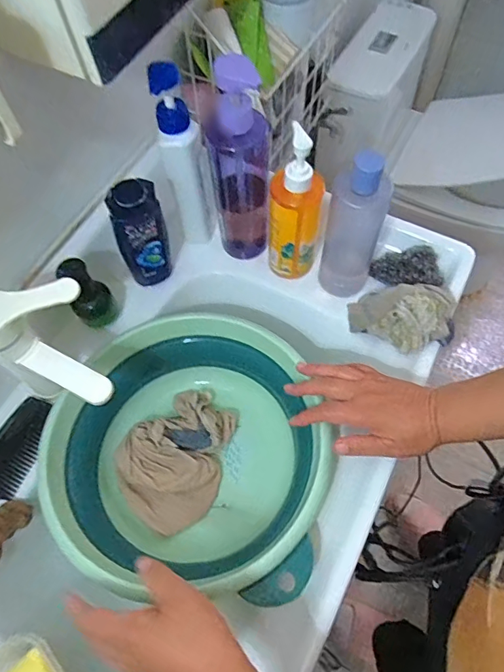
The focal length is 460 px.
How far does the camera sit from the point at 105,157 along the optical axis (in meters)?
0.573

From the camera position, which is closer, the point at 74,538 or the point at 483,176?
the point at 74,538

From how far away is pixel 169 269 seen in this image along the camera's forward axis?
0.636 m

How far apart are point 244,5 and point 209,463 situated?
609 millimetres

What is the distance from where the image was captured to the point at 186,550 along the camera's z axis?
0.521 m

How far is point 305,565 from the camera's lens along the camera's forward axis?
17.19 inches

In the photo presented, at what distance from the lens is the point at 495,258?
1493 mm

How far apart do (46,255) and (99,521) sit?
0.326 metres

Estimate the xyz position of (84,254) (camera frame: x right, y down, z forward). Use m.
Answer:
(-0.217, -0.106, 0.599)

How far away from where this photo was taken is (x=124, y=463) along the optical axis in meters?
0.557

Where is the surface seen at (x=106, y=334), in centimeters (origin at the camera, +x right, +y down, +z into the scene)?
(-19.0, -0.2, 60.2)

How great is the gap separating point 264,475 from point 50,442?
246 millimetres

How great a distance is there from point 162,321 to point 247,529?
0.268 meters

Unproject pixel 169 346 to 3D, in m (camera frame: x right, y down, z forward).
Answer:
(-0.107, 0.013, 0.597)

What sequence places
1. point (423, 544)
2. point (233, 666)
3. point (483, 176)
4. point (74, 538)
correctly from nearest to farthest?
point (233, 666) → point (74, 538) → point (423, 544) → point (483, 176)

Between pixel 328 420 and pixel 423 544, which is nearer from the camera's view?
pixel 328 420

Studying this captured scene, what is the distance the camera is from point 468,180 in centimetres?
144.6

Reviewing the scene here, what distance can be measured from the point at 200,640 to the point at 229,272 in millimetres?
444

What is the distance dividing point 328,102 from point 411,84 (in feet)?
1.775

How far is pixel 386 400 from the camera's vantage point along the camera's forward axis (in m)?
0.471

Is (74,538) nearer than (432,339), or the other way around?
(74,538)

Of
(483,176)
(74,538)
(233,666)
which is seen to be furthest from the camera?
(483,176)

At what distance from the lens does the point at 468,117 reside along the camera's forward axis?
1259 mm
